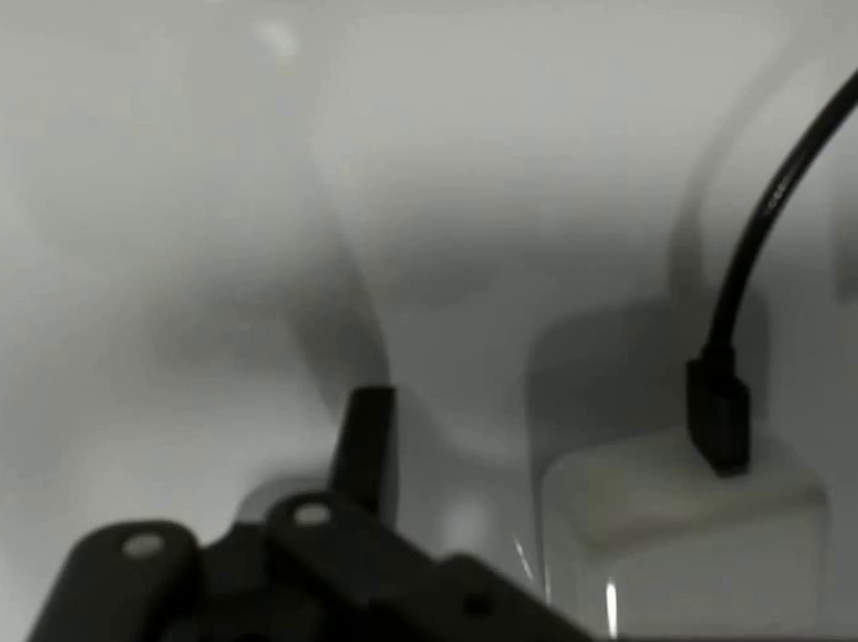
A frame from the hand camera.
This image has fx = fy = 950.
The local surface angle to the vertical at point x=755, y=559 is 88°.
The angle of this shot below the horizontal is 64°.
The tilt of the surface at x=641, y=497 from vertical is 3°.
